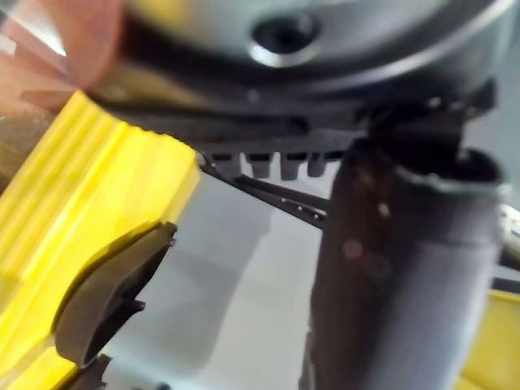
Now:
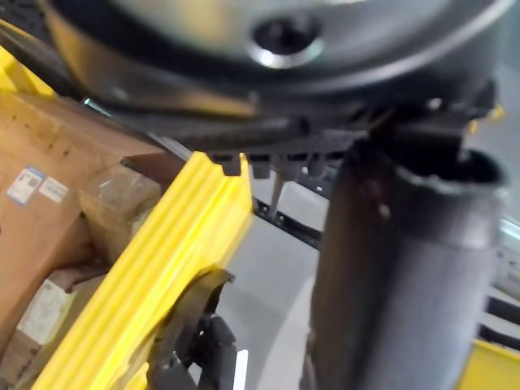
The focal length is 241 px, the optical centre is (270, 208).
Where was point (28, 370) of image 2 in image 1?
out of view
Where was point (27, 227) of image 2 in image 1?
out of view
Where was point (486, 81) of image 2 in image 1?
on the gripper
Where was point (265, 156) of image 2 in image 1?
on the gripper
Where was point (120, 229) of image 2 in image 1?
hidden
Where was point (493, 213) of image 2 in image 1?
on the gripper
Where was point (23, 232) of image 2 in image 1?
out of view
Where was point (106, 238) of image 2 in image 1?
hidden
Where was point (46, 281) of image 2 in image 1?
out of view
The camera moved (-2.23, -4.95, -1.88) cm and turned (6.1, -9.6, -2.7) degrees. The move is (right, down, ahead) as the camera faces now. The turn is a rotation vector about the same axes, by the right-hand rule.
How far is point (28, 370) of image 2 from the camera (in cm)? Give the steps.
Match in image 1: out of view, so can't triangulate
Estimated depth ≈ 34.4 cm
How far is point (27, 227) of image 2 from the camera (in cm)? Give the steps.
Match in image 1: out of view, so can't triangulate
Estimated depth ≈ 36.3 cm
